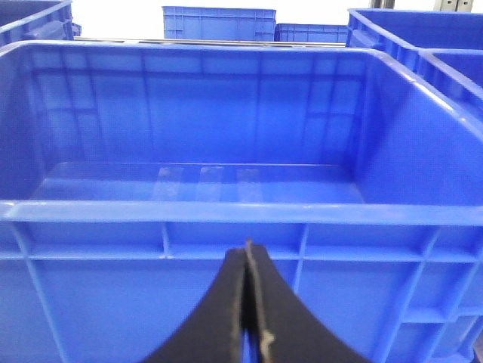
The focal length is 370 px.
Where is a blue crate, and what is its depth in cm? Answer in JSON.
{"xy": [185, 23], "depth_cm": 141.9}
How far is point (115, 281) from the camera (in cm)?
20.3
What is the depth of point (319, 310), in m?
0.221
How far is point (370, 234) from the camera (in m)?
0.187
